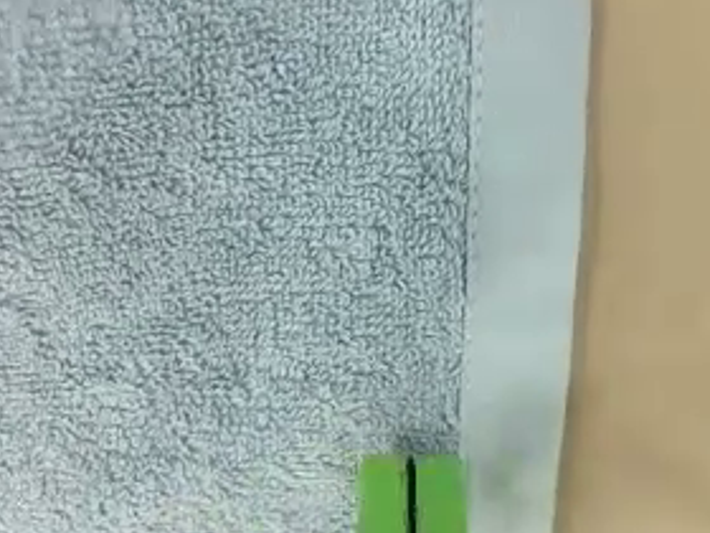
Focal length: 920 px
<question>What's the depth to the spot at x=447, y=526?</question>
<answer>12.9 cm</answer>
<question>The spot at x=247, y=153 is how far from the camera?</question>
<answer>14.7 cm</answer>
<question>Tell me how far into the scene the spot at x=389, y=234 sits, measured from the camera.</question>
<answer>14.9 cm</answer>
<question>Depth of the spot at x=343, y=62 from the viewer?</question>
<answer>14.0 cm</answer>
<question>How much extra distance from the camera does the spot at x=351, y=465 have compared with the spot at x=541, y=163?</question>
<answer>2.3 cm</answer>
